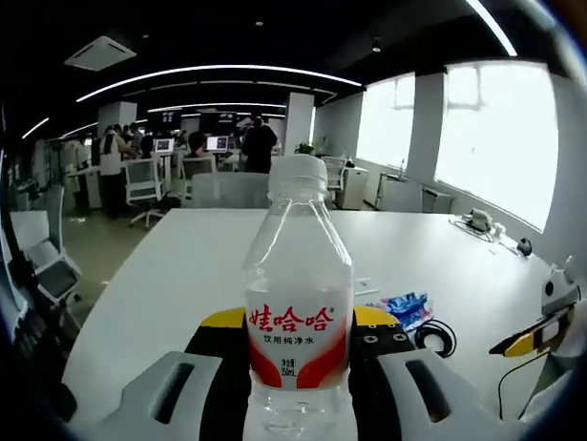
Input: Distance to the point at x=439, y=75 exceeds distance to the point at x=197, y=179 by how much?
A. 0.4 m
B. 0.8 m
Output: B.
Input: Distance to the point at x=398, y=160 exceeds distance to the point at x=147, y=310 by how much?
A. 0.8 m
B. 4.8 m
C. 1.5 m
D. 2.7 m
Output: D.
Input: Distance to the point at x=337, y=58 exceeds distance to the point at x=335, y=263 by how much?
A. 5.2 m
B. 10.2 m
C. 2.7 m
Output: C.
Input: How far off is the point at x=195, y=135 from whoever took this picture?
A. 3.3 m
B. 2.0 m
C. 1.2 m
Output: B.
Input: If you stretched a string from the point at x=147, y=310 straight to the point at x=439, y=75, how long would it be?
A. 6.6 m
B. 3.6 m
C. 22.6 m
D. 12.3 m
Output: B.
